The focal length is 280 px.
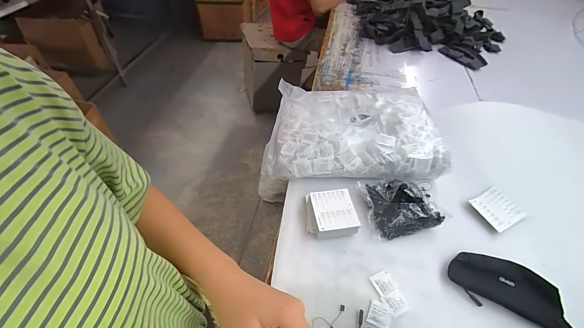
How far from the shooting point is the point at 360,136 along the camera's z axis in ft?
2.312

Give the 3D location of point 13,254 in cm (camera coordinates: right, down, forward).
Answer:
(-14.9, 4.8, 14.9)

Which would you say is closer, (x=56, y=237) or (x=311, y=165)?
(x=56, y=237)

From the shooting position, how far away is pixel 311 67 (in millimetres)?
2738

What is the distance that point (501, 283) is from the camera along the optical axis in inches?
21.15

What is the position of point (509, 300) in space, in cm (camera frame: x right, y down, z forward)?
(41.1, 25.8, 52.5)

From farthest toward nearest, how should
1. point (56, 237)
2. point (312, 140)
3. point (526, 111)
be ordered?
point (526, 111), point (312, 140), point (56, 237)

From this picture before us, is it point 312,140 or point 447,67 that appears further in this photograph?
point 447,67

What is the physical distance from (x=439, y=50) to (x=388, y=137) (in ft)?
2.706

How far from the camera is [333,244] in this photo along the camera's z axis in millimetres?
603

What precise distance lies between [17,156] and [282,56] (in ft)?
6.090

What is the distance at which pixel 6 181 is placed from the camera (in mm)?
161

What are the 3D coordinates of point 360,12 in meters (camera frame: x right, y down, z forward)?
(0.376, -0.830, 1.529)

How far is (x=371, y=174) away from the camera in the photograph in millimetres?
700

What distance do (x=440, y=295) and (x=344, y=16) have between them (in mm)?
1472

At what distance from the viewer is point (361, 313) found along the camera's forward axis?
1.669 feet

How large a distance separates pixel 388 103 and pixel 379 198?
32.7cm

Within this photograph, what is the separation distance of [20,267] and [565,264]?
2.803 feet

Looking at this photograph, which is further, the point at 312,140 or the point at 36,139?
the point at 312,140

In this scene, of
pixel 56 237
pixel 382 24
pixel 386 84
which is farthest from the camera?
pixel 382 24

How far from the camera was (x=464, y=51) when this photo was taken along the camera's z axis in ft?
4.058

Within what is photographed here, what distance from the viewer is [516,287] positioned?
1.745 ft

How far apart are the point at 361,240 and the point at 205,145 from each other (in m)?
1.647
